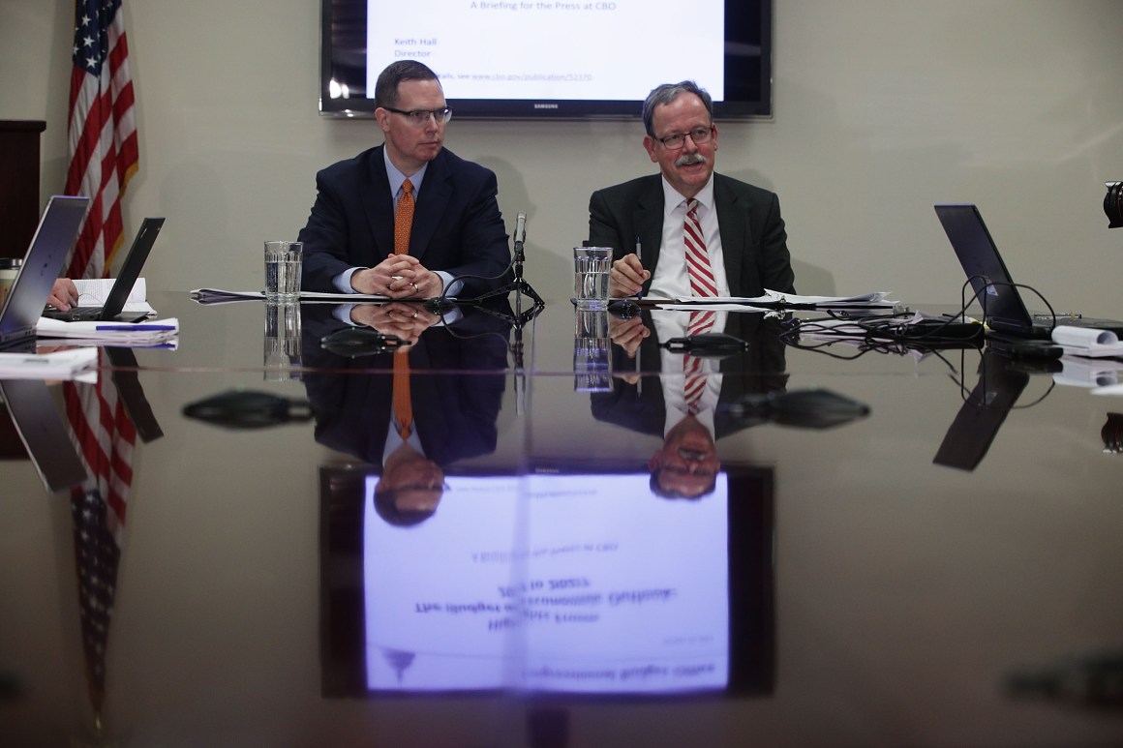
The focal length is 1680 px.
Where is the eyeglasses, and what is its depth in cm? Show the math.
Pixel: (425, 114)
Edge pixels: (383, 108), (451, 116)
Apparent span = √((451 - 383)² + (116 - 108)²) = 68 px
Actual span ≈ 15.3 cm
Distance = focal length · actual span / apparent span = 1680 · 15.3 / 68 = 378.0 cm
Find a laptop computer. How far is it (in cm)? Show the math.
Pixel: (119, 284)
Edge pixels: (84, 321), (163, 219)
Apparent span = √((163 - 84)² + (321 - 219)²) = 129 px
Actual span ≈ 20.1 cm
Distance = focal length · actual span / apparent span = 1680 · 20.1 / 129 = 261.8 cm
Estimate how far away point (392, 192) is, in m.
3.75
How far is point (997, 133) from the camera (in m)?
4.51
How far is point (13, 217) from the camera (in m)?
4.11
